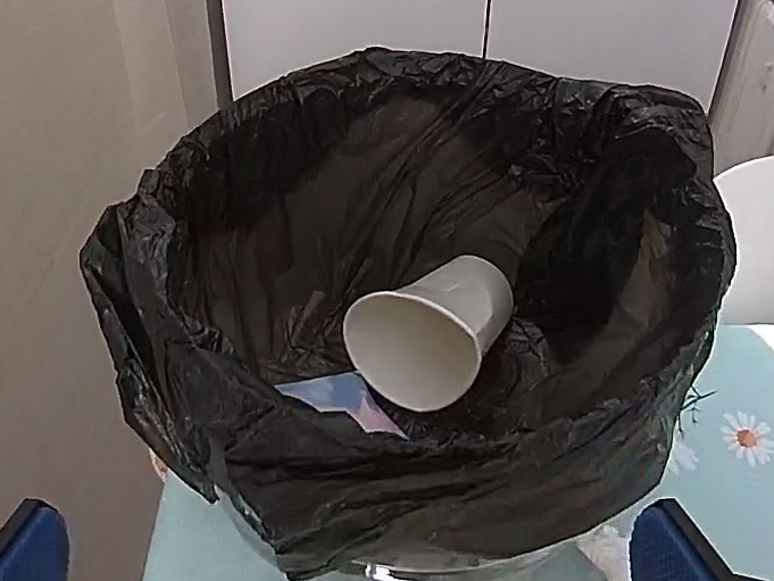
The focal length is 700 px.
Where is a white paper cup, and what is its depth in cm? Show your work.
Location: (419, 337)
Edges: (357, 371), (513, 306)
Size in pixels = √((513 - 357)² + (371 - 306)²) = 169 px
True size ≈ 9.3 cm
Depth = focal length · true size / size in pixels = 700 · 9.3 / 169 = 38.5 cm
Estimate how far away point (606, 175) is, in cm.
31.8
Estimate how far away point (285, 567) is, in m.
0.254
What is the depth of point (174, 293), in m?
0.239
